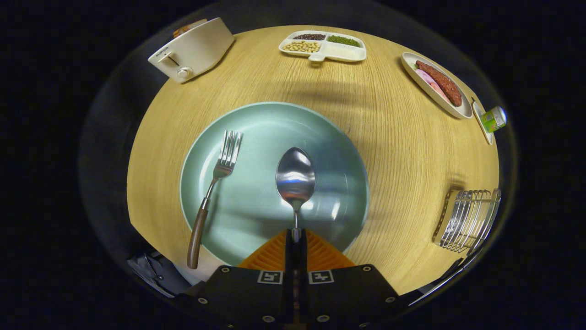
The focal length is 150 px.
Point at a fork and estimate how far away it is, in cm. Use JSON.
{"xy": [232, 136], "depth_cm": 17.0}
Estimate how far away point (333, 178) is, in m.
0.155
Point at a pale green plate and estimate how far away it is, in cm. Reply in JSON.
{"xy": [251, 214], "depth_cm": 16.7}
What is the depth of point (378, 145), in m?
0.166
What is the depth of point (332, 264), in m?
0.080
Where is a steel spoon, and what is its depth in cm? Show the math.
Location: (295, 173)
Edges: (281, 195), (312, 193)
Span in pixels = sqrt((312 - 281)^2 + (195 - 193)^2) = 31 px
Real span ≈ 3.3 cm
Distance = focal length * real span / span in pixels = 150 * 3.3 / 31 = 16.0 cm
